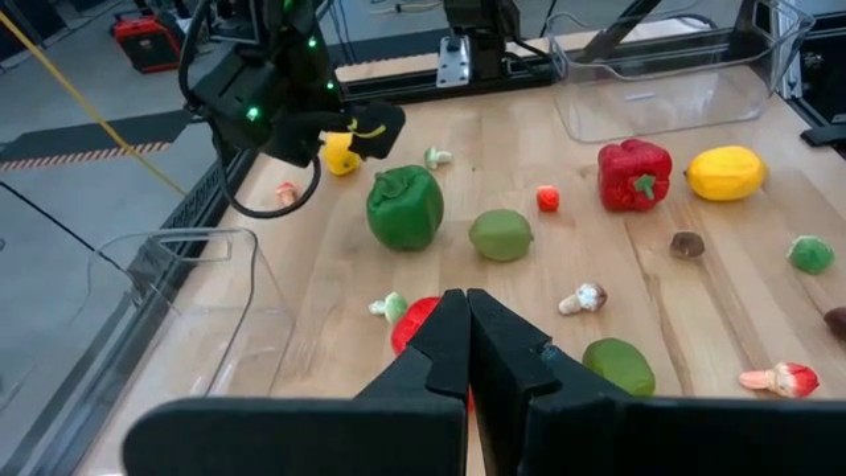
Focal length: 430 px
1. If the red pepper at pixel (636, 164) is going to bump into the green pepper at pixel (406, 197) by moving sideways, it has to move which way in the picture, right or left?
left
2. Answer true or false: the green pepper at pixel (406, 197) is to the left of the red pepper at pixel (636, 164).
true
